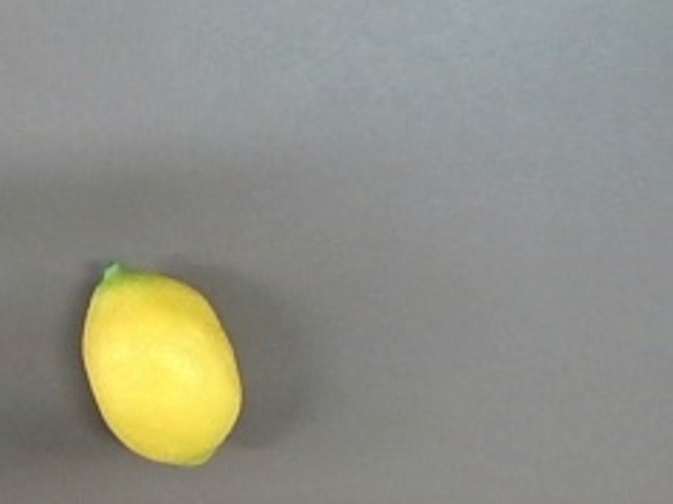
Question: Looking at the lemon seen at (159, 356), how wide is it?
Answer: 6.7 centimetres.

